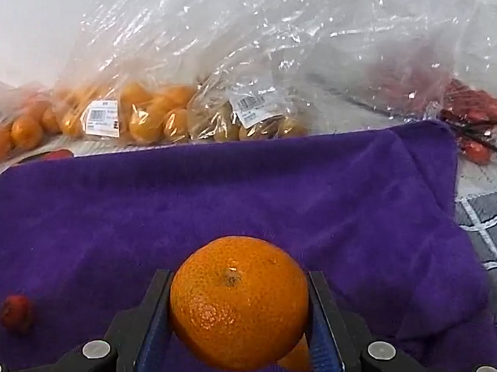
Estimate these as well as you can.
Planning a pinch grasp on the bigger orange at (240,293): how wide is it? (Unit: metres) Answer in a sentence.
Side to side, the width of the bigger orange at (240,293) is about 0.038 m.
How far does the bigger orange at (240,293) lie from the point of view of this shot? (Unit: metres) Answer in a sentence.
Along the camera's viewing axis, the bigger orange at (240,293) is 0.093 m out.
